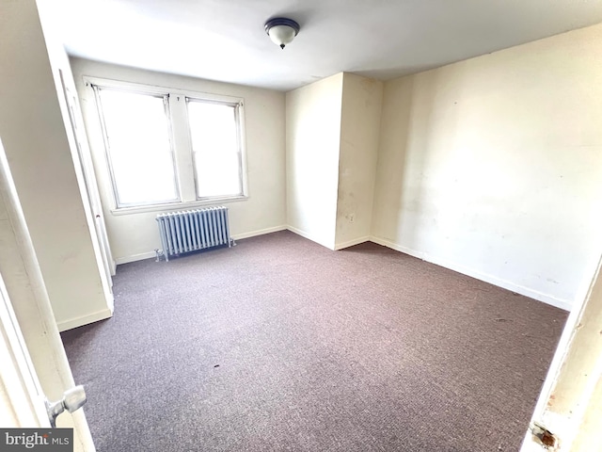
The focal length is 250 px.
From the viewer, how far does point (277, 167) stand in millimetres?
4312

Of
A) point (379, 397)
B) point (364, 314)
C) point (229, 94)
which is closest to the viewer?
point (379, 397)

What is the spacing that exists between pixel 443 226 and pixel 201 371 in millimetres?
3011

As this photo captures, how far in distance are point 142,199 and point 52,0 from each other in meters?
2.09

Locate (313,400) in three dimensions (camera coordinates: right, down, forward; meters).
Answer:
(0.07, 1.03, 1.48)

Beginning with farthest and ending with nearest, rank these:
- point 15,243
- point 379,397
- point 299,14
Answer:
point 299,14
point 379,397
point 15,243

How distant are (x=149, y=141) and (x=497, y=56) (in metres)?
3.96

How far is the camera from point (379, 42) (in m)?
2.21

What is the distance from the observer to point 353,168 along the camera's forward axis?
139 inches

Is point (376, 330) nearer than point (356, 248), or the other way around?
point (376, 330)

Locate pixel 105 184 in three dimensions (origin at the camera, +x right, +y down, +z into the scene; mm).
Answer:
(-2336, -501, 2994)

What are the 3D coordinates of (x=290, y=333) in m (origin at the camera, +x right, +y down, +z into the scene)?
(-0.09, 0.87, 2.02)

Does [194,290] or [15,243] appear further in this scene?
[194,290]

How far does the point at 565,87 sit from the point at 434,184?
1343mm

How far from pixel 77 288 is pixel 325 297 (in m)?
2.13

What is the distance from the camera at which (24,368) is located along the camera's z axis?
0.43 metres

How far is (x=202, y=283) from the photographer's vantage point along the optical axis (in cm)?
276

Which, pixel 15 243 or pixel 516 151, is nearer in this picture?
pixel 15 243

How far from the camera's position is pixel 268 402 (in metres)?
1.46

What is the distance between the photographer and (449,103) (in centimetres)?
285

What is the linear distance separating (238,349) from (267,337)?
237 mm

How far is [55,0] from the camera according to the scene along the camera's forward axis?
5.24ft

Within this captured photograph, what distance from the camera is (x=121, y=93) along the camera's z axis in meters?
2.95
